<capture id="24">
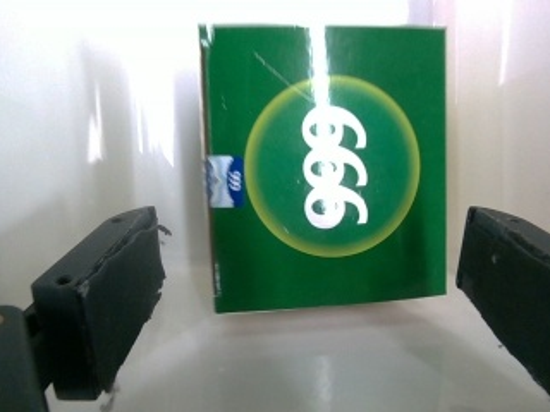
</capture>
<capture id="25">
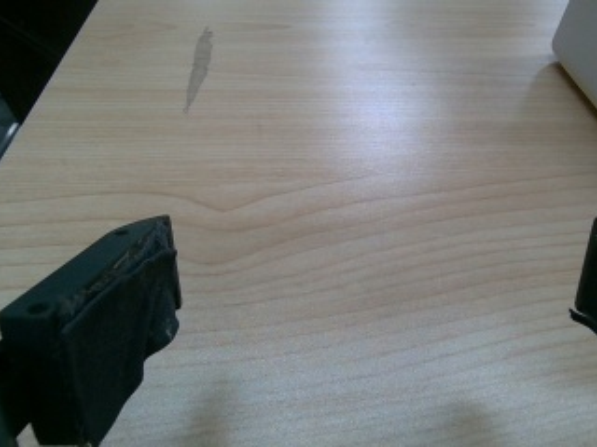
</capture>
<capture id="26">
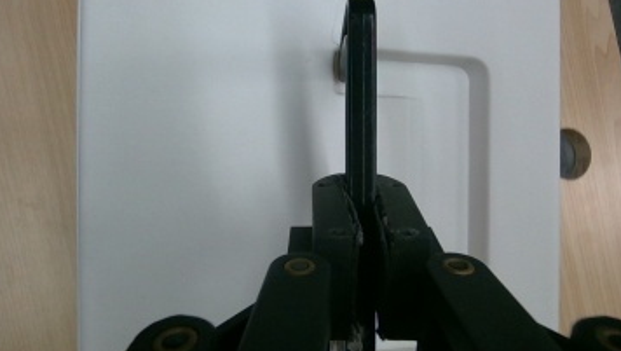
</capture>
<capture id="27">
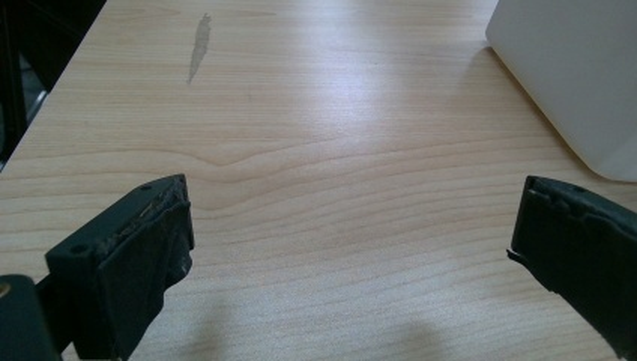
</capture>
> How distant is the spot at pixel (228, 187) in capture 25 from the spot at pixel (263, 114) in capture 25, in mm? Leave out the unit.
54
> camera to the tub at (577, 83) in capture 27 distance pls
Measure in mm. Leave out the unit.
174
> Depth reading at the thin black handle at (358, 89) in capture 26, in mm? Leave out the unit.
89
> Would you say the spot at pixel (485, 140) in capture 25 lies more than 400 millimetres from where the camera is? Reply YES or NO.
NO
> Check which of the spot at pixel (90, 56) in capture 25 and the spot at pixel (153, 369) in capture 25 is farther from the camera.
spot at pixel (90, 56) in capture 25
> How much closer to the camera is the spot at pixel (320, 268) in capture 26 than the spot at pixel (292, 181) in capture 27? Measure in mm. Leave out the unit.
79
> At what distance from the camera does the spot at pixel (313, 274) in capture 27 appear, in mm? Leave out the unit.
122
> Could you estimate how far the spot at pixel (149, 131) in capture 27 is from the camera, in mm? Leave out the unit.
163
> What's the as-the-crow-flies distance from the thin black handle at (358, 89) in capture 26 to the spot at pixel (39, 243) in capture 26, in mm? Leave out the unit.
282
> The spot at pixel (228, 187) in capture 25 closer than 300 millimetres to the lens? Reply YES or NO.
YES
